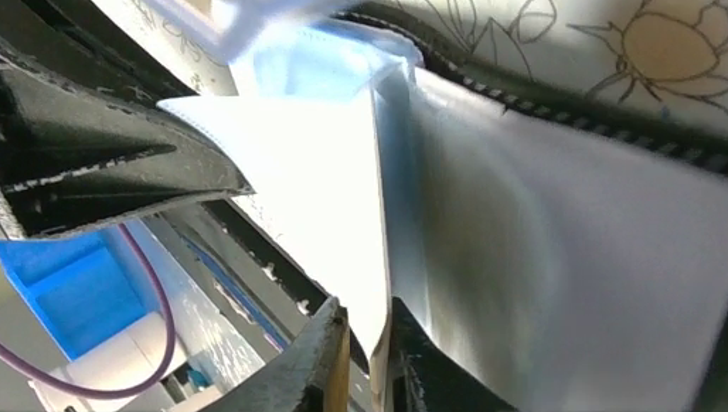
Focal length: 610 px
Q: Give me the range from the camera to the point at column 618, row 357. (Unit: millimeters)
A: Maybe 108 millimeters.
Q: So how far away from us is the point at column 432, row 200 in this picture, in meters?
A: Its depth is about 0.138 meters.
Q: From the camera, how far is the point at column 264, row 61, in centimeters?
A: Estimated at 16.9 centimeters.
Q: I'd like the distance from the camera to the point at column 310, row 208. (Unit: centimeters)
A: The depth is 17.8 centimeters.
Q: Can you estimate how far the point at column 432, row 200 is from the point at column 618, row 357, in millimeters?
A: They're about 51 millimeters apart.
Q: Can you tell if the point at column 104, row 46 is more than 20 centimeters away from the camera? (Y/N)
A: N
